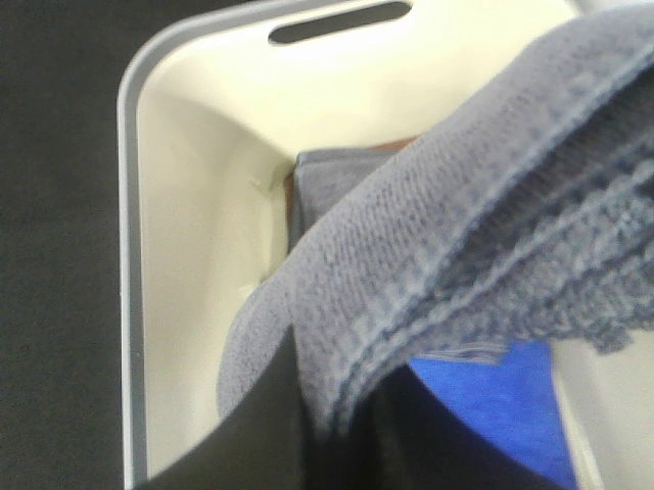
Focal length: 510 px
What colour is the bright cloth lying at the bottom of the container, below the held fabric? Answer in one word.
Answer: Blue
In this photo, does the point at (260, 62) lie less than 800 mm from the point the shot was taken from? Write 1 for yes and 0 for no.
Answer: 1
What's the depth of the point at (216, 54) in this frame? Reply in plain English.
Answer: The camera is separated from the point at (216, 54) by 321 mm.
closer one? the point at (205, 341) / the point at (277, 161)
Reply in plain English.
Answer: Between the point at (205, 341) and the point at (277, 161), the one that comes first in depth is the point at (205, 341).
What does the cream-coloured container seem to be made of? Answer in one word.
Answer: Plastic
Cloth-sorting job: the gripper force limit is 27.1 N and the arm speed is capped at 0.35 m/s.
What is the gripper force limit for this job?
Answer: 27.1 N
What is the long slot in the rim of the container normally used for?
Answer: As a handle for carrying
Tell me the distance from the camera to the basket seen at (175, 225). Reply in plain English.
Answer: Seen from the camera, the basket seen at (175, 225) lies at a depth of 316 mm.
